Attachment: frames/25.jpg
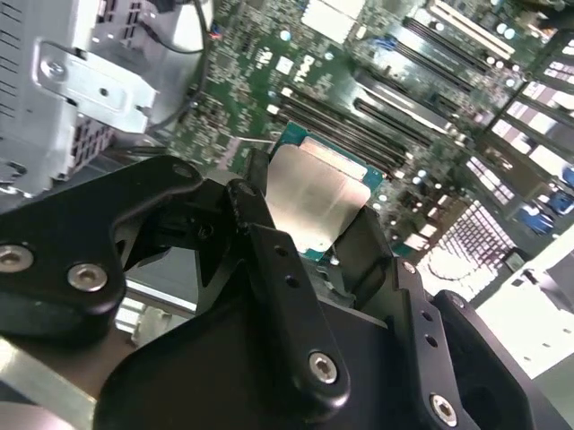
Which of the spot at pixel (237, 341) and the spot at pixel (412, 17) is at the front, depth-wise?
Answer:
the spot at pixel (237, 341)
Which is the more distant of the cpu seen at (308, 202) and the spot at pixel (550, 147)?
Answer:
the spot at pixel (550, 147)
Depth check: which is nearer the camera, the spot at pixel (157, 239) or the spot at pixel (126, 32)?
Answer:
the spot at pixel (157, 239)
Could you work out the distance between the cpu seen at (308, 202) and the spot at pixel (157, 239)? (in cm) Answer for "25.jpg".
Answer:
6.5 cm
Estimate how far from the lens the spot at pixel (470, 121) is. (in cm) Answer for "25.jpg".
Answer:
35.7 cm
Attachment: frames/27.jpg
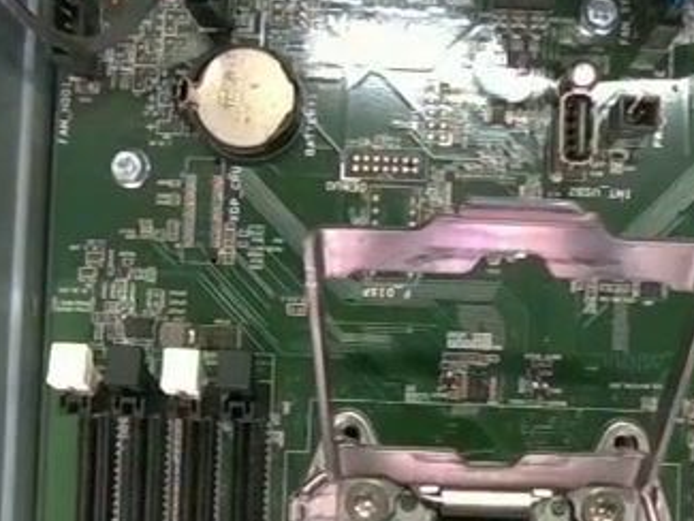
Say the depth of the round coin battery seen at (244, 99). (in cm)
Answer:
17.5 cm
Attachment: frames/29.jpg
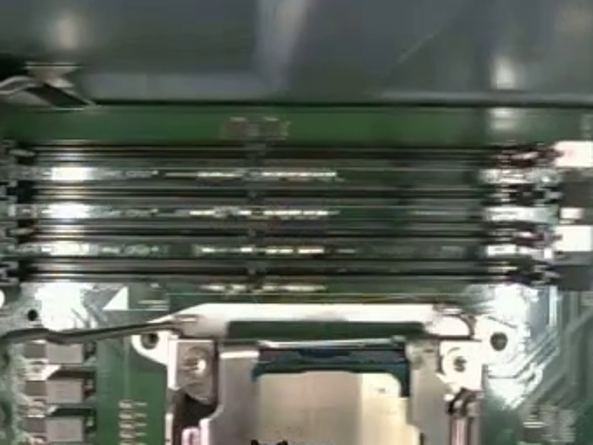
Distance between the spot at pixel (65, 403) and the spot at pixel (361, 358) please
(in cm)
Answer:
8.1 cm
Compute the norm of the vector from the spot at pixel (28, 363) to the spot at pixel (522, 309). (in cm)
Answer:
13.6 cm
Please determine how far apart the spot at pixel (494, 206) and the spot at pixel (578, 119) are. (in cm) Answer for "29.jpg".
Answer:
3.4 cm
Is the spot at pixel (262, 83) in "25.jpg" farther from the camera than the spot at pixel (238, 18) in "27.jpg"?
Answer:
yes
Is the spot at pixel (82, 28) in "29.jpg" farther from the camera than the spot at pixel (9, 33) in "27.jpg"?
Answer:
no
